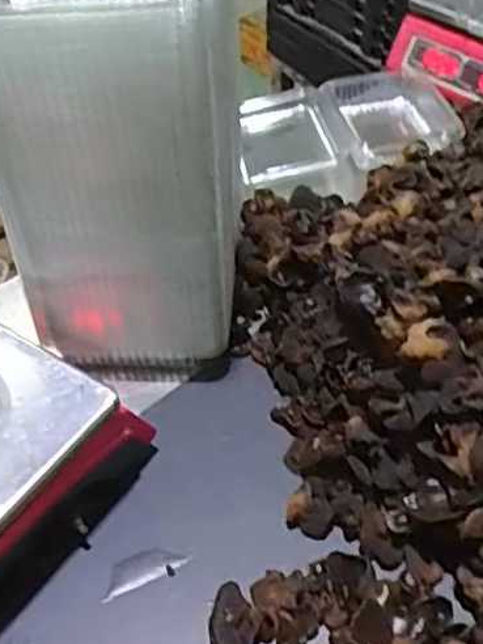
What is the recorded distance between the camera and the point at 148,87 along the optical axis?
19.34 inches

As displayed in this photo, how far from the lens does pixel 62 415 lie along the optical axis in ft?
1.74

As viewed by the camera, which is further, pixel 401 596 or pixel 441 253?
pixel 441 253

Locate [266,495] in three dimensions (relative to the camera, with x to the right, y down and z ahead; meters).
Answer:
(0.020, 0.139, 0.599)

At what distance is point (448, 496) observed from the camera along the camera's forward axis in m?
0.53

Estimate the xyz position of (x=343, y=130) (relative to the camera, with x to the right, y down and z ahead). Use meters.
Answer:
(0.132, -0.249, 0.988)

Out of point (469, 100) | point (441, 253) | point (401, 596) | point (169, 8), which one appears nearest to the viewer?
point (169, 8)

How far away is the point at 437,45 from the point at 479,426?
1.914 ft

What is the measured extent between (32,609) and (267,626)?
0.17 metres

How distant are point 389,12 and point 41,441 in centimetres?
97.7

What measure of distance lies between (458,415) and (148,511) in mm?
254

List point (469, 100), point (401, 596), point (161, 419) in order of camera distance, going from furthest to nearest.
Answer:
point (469, 100) → point (161, 419) → point (401, 596)

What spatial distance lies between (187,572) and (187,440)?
12.2 centimetres

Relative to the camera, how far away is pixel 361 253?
0.65 metres

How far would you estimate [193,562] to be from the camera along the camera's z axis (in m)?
0.57

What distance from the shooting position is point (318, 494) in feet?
1.96

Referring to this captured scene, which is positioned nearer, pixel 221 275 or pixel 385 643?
pixel 385 643

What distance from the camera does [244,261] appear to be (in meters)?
0.74

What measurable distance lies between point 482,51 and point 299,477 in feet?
1.95

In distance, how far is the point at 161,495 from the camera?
61.1cm

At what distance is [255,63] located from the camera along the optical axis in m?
2.52

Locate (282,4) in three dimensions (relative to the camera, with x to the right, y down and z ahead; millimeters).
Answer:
(75, -596, 1430)
